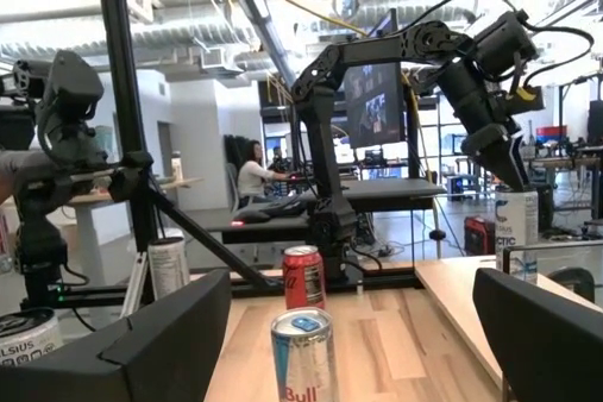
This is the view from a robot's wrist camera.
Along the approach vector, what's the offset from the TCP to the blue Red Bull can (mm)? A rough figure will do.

154 mm

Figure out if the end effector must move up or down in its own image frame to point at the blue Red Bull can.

down

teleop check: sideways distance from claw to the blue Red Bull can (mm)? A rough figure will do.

26 mm to the left

